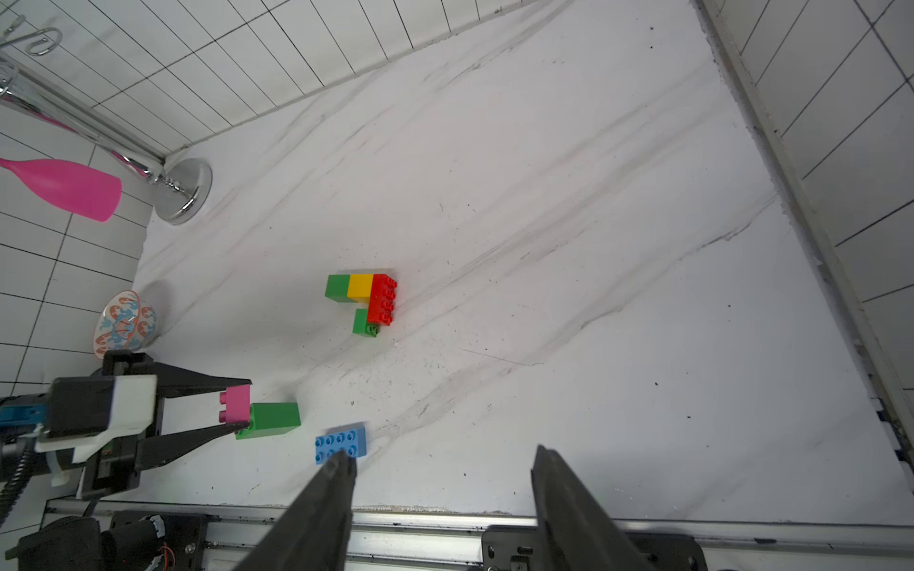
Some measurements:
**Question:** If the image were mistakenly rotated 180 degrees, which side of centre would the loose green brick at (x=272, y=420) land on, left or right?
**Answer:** right

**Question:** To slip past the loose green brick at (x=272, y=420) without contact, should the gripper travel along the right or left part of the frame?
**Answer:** right

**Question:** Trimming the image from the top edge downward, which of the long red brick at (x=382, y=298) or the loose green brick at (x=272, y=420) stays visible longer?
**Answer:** the loose green brick

